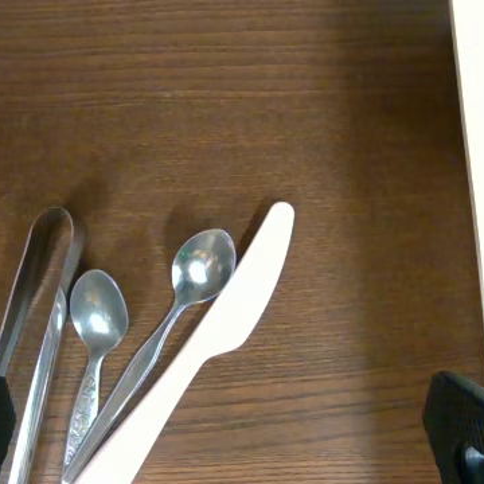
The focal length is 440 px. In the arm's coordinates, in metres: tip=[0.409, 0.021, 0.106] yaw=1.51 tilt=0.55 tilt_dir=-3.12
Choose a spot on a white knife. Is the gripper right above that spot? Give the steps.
White knife: at (225, 328)
Going straight down, the gripper lands at: (230, 336)
Error right in the image ~ -0.003 m
Error up in the image ~ 0.004 m
Image right, in the arm's axes = (cos(yaw), sin(yaw)) = (cos(1.51), sin(1.51)) = (0.061, 0.998)
Image up, in the arm's axes = (-sin(yaw), cos(yaw)) = (-0.998, 0.061)
Move = error right * image right + error up * image up = -0.003 * (0.061, 0.998) + 0.004 * (-0.998, 0.061) = (-0.004, -0.003) m
New position = tip + move = (0.409, 0.021) + (-0.004, -0.003) = (0.405, 0.018) m
Distance to move = sqrt((-0.004)**2 + (-0.003)**2) = 0.005 m
Lined up (within 0.02 m)? 0.005 < 0.02, so yes
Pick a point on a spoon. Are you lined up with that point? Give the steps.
Spoon: at (203, 262)
Going straight down, the gripper lands at: (230, 336)
Error right in the image ~ -0.012 m
Error up in the image ~ 0.034 m
Image right, in the arm's axes = (cos(yaw), sin(yaw)) = (cos(1.51), sin(1.51)) = (0.061, 0.998)
Image up, in the arm's axes = (-sin(yaw), cos(yaw)) = (-0.998, 0.061)
Move = error right * image right + error up * image up = -0.012 * (0.061, 0.998) + 0.034 * (-0.998, 0.061) = (-0.035, -0.010) m
New position = tip + move = (0.409, 0.021) + (-0.035, -0.010) = (0.374, 0.011) m
Distance to move = sqrt((-0.035)**2 + (-0.010)**2) = 0.036 m
Lined up (within 0.02 m)? 0.036 >= 0.02, so no
